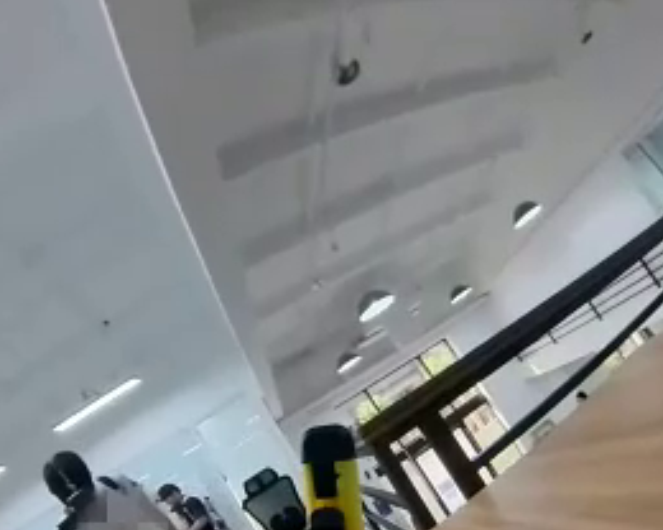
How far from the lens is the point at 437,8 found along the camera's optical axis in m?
3.41

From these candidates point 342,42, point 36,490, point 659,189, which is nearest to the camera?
point 342,42

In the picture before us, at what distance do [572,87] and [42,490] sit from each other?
1025.9 centimetres

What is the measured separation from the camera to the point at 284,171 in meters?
4.22

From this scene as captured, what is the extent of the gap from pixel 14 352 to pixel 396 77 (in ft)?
16.51

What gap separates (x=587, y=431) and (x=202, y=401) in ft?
18.86

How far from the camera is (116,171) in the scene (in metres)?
3.00

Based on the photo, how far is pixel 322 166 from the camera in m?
4.46

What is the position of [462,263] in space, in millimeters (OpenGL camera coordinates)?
(2585, 85, -7523)

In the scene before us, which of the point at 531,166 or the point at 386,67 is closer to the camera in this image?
the point at 386,67

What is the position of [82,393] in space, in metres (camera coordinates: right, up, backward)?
(-3.722, -1.732, -4.966)

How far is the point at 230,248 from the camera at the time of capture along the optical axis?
2066 millimetres

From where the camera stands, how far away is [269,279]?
5.51 m

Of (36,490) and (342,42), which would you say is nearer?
(342,42)

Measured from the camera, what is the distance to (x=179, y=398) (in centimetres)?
540.4

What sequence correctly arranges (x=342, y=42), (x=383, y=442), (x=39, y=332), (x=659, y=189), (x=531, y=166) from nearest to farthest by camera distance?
(x=383, y=442), (x=342, y=42), (x=39, y=332), (x=659, y=189), (x=531, y=166)

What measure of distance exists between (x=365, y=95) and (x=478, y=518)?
13.109 ft

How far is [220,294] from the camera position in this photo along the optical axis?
2.40 meters

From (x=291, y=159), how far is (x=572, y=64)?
14.498ft

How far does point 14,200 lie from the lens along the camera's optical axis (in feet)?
8.34

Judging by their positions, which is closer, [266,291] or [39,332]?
[39,332]

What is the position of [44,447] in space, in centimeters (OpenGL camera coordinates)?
(-459.7, -260.7, -484.1)

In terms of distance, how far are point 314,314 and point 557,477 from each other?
6.21 meters
